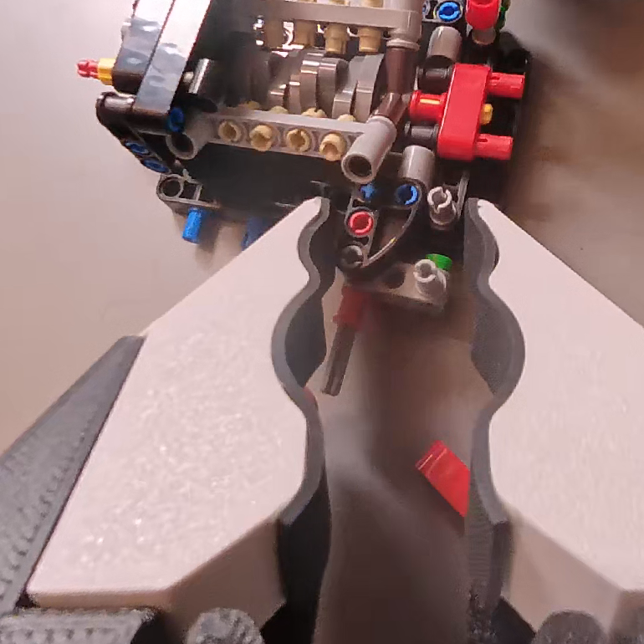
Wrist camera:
Estimate depth: the surface at x=492, y=90. (Unit: cm)
About 14.6 cm.
Is the surface at x=558, y=624 set back farther from the camera than the half-built lego chassis near x=293, y=76? True or false?
False.
How far does the camera sit from the surface at x=448, y=237 (cm)?
About 15.0 cm.
Note to self: check how much farther the surface at x=470, y=6 is from the camera than the surface at x=107, y=528. (Unit: cm)
About 6.5 cm.
Please estimate how far the surface at x=558, y=624 lies from the half-built lego chassis near x=293, y=76. (Unit: cm)
About 12.4 cm.
What's the camera's distance to the surface at x=144, y=116 (cm)?
About 14.0 cm.
